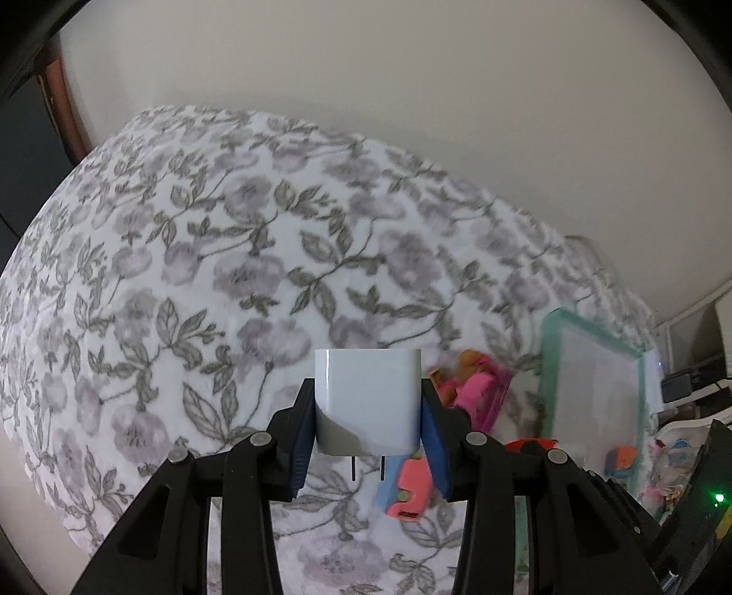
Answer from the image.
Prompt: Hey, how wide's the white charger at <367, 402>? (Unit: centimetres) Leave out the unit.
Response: 3.8

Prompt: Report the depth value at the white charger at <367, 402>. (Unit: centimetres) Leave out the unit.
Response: 9.8

